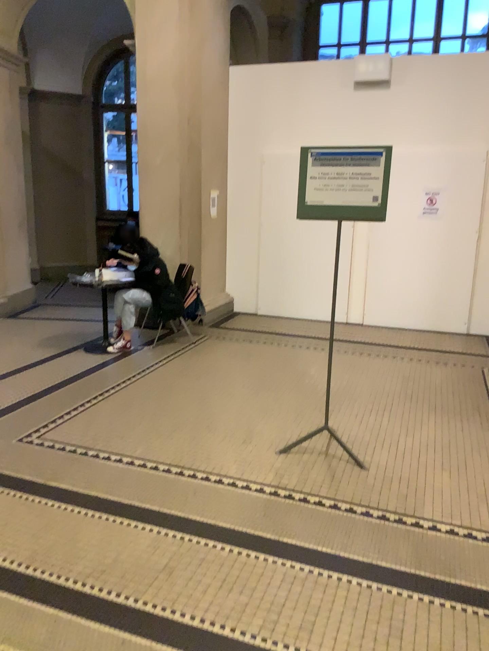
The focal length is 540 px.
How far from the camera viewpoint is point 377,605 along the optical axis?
2.07m

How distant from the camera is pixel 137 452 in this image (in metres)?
3.27

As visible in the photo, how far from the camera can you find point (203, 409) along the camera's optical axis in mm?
3992

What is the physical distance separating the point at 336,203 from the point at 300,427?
156 centimetres

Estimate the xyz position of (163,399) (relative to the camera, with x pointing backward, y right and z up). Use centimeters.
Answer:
(-417, -62, -63)

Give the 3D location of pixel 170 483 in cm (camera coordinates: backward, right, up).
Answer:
(-293, -39, -89)

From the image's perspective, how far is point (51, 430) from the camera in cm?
355

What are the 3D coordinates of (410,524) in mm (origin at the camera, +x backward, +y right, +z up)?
(-2633, 811, -1002)

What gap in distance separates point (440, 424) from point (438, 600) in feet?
6.02

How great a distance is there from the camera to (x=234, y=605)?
6.80ft

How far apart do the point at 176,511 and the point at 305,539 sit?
647 millimetres

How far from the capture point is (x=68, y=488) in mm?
2842

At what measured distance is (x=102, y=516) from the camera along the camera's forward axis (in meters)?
2.60

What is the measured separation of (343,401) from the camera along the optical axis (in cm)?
422

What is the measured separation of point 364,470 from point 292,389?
1.41 metres

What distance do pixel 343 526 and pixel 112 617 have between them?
1.14m

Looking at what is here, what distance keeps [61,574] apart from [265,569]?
0.83m

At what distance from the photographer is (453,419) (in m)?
3.88
